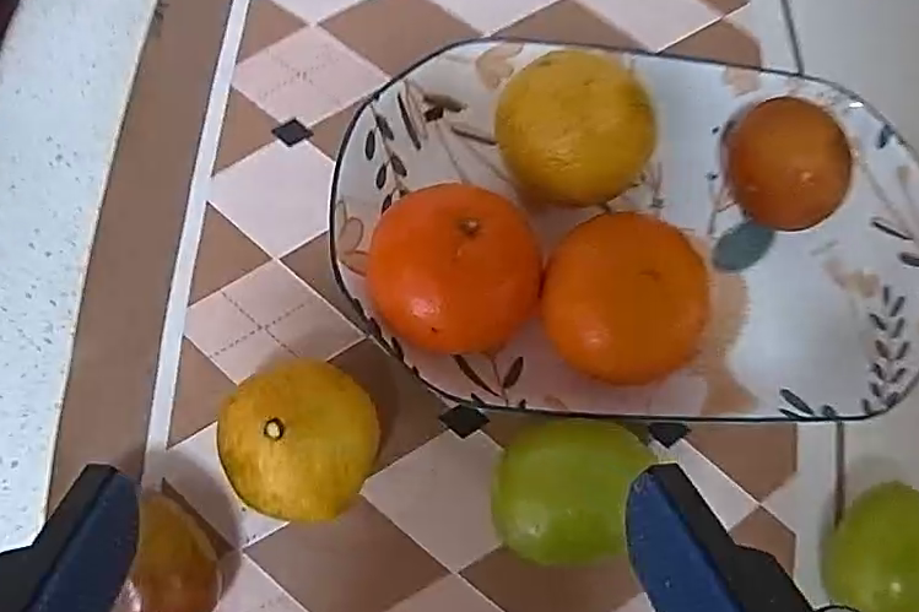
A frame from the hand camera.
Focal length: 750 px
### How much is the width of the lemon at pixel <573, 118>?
Around 5.9 cm, I'd say.

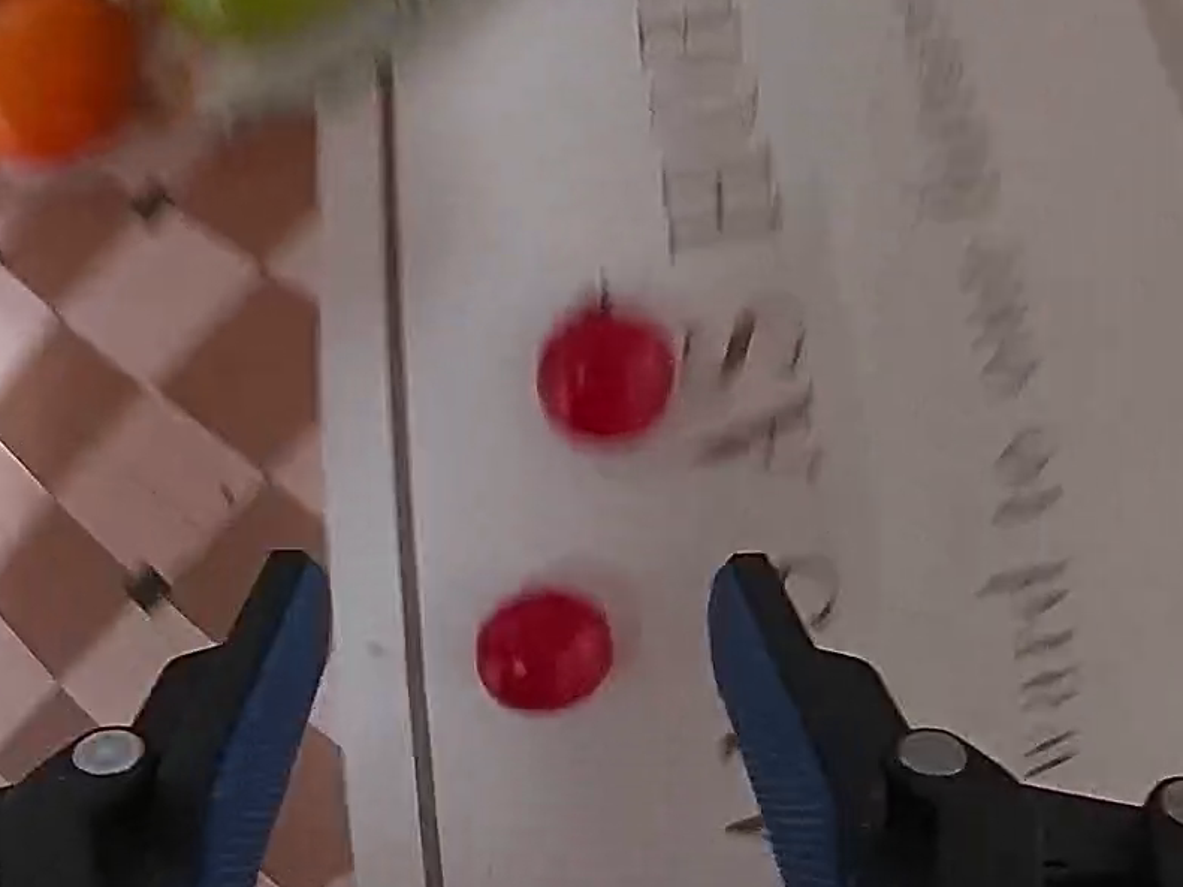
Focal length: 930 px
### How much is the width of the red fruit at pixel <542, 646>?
Around 3.0 cm, I'd say.

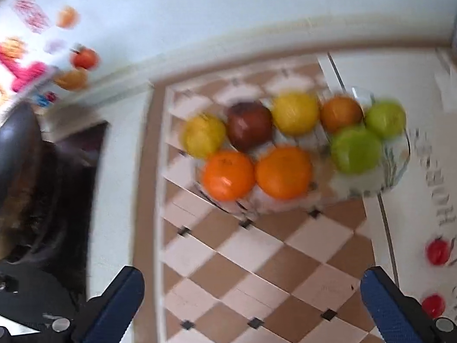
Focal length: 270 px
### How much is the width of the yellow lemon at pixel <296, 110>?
Around 5.7 cm, I'd say.

